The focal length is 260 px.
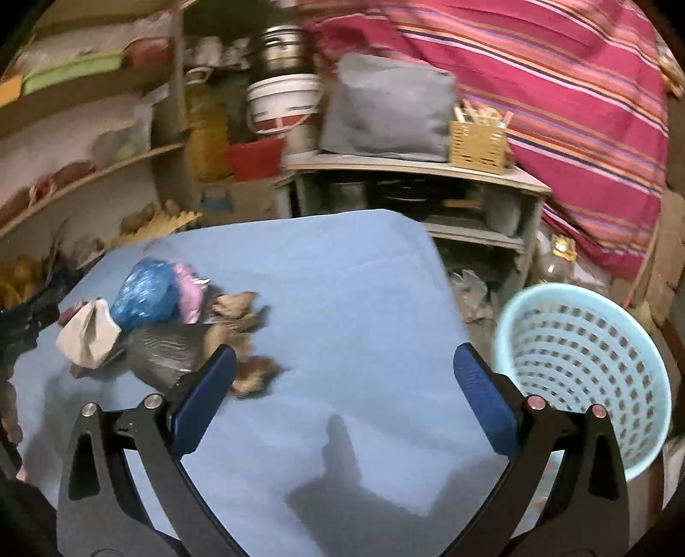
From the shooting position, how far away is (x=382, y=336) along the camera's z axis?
24.0 centimetres

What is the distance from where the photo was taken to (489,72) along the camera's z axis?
25.88 inches

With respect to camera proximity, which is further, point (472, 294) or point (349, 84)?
point (472, 294)

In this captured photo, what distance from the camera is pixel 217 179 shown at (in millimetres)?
907

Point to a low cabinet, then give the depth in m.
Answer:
(531, 196), 0.587 m

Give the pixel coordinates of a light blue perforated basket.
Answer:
(586,369)

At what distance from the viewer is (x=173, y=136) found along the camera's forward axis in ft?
2.248

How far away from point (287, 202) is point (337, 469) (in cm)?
75.9

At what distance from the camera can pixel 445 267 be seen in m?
0.956

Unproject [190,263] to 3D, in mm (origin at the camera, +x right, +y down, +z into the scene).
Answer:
(-254, -16, 392)

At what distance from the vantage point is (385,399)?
0.182 metres

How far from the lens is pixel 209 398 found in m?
0.082

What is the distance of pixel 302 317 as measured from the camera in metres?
0.273

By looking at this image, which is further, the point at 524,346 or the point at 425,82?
the point at 425,82

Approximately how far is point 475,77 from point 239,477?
118.5cm

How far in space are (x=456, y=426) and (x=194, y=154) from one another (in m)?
1.030

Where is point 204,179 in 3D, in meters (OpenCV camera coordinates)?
(-0.521, -0.353, 0.861)

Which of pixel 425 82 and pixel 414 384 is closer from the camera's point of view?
pixel 414 384

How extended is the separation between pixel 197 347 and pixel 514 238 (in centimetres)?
84.6

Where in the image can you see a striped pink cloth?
(556, 86)
